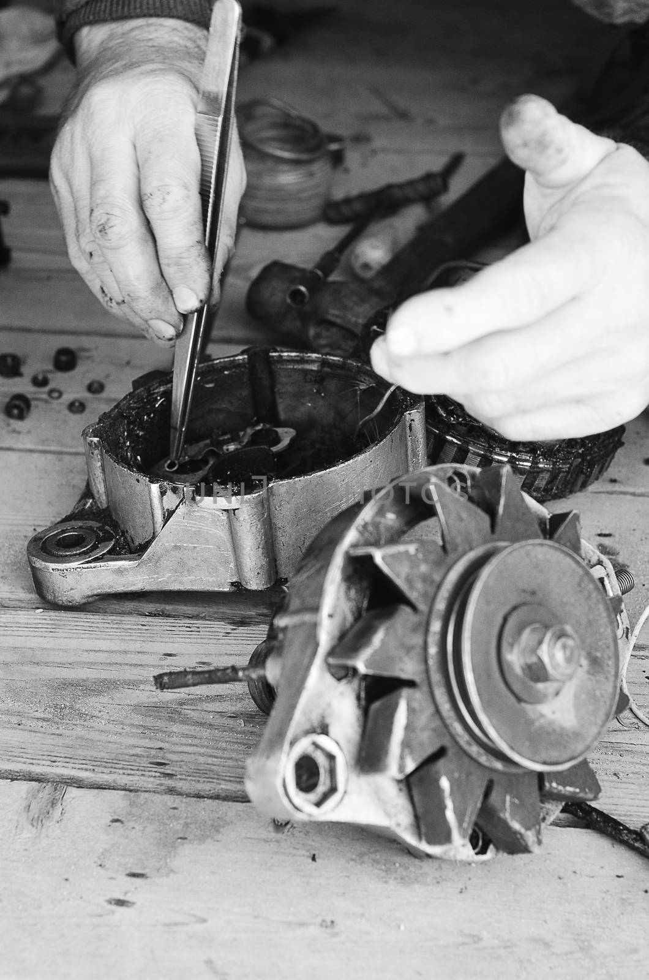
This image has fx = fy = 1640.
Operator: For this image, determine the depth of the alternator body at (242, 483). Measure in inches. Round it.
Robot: 27 inches
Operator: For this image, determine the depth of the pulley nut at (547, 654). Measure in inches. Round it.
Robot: 20 inches
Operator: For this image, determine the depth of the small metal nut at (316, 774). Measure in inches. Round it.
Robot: 21 inches
